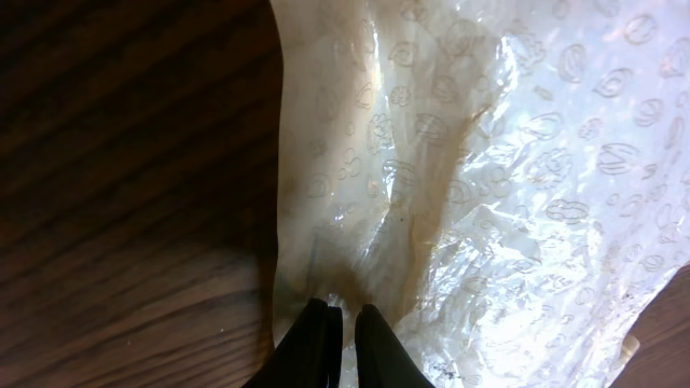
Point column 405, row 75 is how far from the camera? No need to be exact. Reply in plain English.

From the viewpoint of this photo, point column 405, row 75 is 3 inches away.

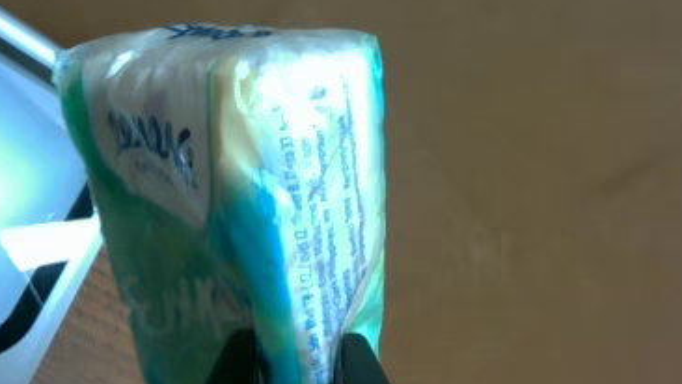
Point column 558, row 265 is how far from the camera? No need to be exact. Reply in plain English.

From the viewpoint of this photo, point column 558, row 265 is 11 inches away.

